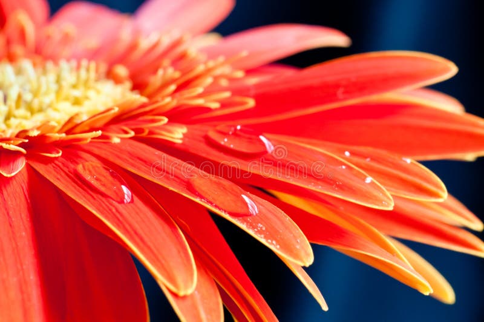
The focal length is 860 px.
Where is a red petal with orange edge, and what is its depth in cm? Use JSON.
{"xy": [341, 84], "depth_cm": 10.4}
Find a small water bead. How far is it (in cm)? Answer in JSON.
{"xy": [224, 195], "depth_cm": 8.6}
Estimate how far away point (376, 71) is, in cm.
10.5
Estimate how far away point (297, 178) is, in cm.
8.8
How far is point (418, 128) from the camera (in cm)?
10.4
